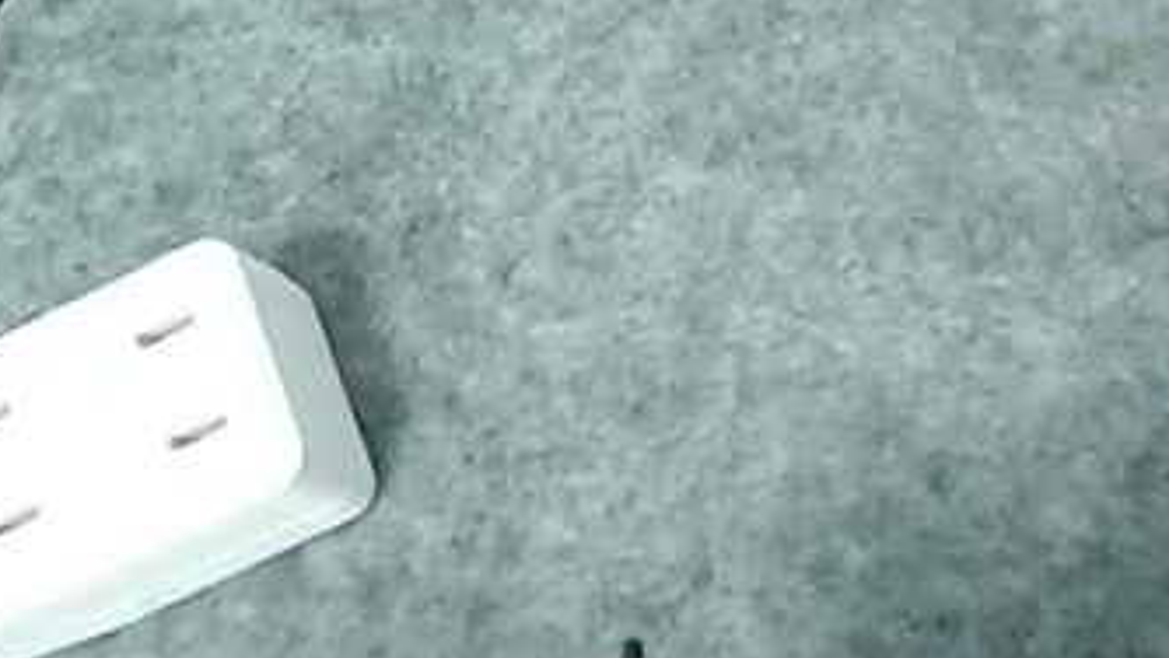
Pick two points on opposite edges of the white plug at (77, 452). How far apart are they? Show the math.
Actual size ≈ 3.3 cm
Edges: (17, 325), (152, 610)
Size in pixels = sqrt((152 - 17)^2 + (610 - 325)^2) = 315 px
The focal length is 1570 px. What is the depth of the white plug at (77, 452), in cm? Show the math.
Depth = focal length * actual size / size in pixels = 1570 * 3.3 / 315 = 16.4 cm
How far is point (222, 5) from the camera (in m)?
0.20
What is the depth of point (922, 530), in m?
0.16
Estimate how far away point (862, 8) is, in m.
0.18
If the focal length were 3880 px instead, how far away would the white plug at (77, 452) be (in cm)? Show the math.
Depth = focal length * actual size / size in pixels = 3880 * 3.3 / 315 = 40.6 cm
